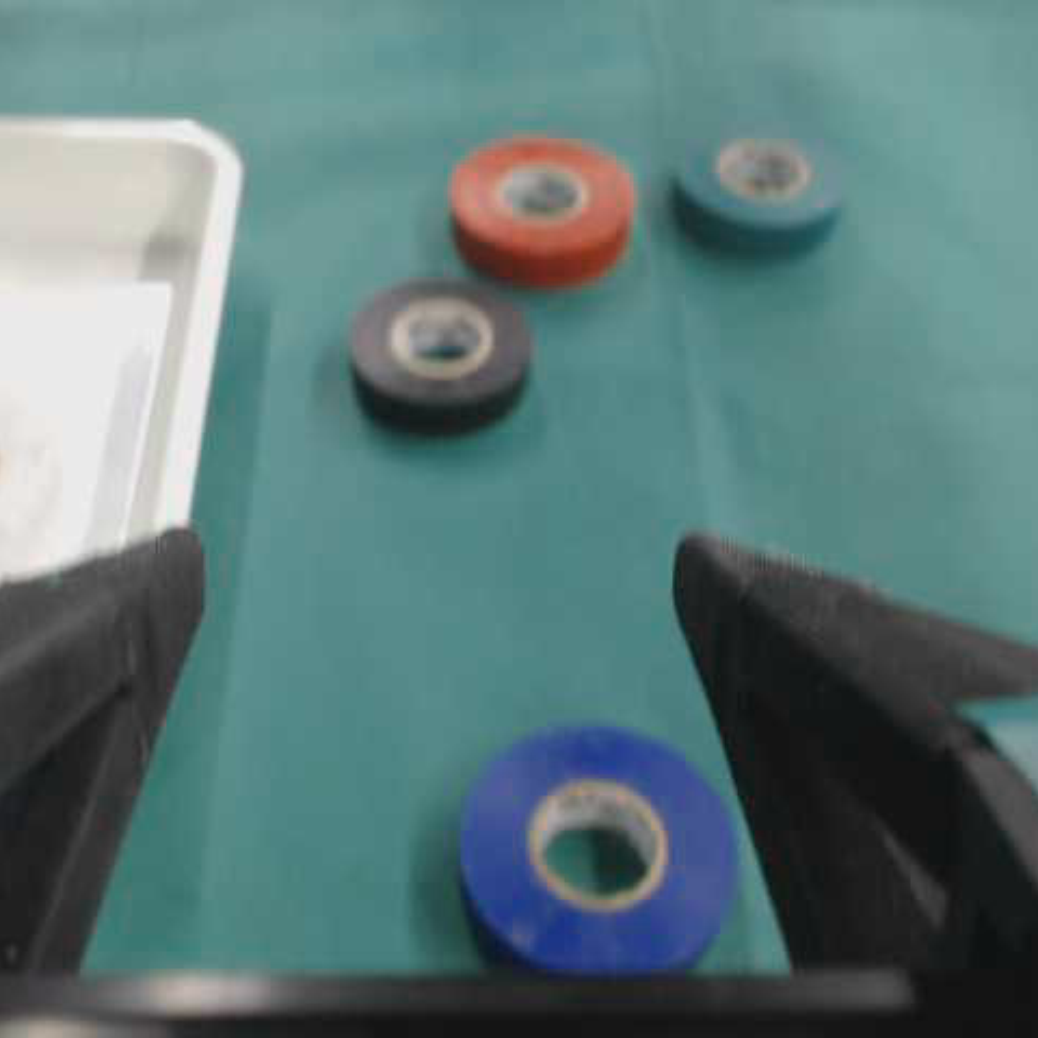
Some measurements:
Q1. Which is farther out, the blue roll seen at <565, 779> or the orange-red tape roll seen at <541, 204>?
A1. orange-red tape roll

Q2. What gripper opening do I need for the orange-red tape roll seen at <541, 204>? Give it in inches. Number only.
A2. 2.8

